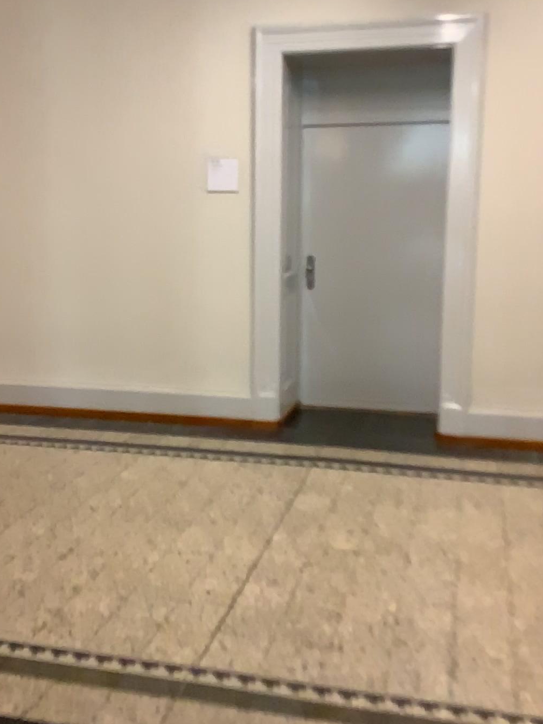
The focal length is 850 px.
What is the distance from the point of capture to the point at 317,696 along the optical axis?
268cm

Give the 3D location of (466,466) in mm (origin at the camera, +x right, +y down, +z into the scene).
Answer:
(1099, 585, 4883)

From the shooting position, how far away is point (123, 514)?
13.4 ft

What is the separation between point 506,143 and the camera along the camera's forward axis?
486 cm

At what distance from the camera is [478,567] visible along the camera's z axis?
3591mm

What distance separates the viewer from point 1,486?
4.46 metres

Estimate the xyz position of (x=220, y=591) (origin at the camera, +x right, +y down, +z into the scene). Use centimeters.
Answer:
(-20, 88, 335)

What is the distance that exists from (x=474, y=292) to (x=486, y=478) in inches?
42.5

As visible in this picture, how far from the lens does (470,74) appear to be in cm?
483

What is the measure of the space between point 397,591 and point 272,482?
135 centimetres

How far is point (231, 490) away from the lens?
4460 mm

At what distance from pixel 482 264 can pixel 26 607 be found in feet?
10.4

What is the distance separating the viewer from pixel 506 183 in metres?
4.90

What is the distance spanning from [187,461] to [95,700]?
93.0 inches

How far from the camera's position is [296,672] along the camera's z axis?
2.81 metres

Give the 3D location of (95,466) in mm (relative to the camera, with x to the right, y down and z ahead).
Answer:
(-996, 586, 4828)
